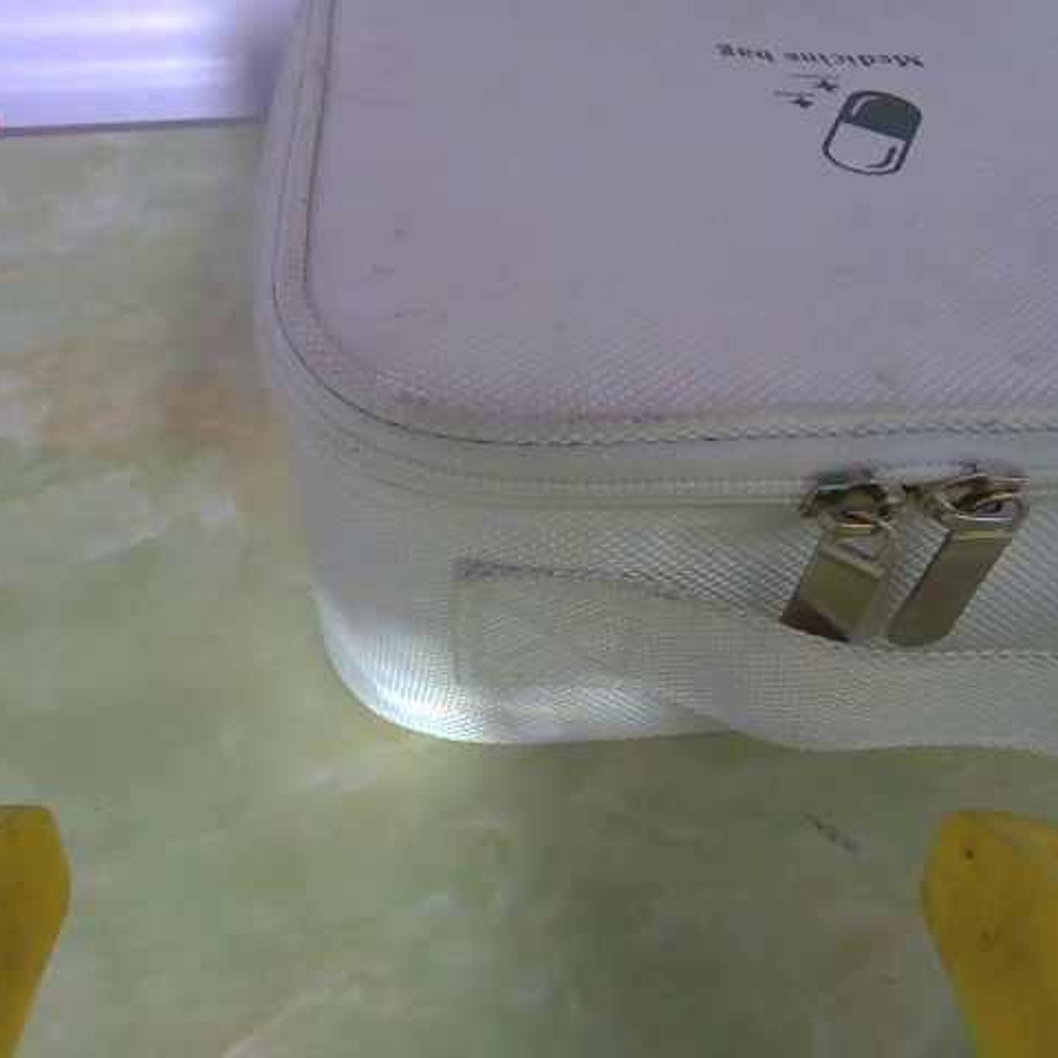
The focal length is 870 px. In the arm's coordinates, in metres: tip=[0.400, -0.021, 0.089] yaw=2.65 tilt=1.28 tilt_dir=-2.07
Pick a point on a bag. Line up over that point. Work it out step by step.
Bag: at (726, 375)
Going straight down, the gripper lands at: (485, 1002)
Offset right in the picture ≈ 0.033 m
Offset up in the picture ≈ 0.060 m
Picture right, in the arm's axes = (cos(yaw), sin(yaw)) = (cos(2.65), sin(2.65)) = (-0.882, 0.472)
Picture up, in the arm's axes = (-sin(yaw), cos(yaw)) = (-0.472, -0.882)
Move = offset right × picture right + offset up × picture up = 0.033 × (-0.882, 0.472) + 0.060 × (-0.472, -0.882) = (-0.057, -0.037) m
Goal = tip + move = (0.400, -0.021) + (-0.057, -0.037) = (0.343, -0.058) m
Distance to move = √((-0.057)² + (-0.037)²) = 0.068 m
Lined up before the move (within 0.02 m)? 0.068 ≥ 0.02, so no
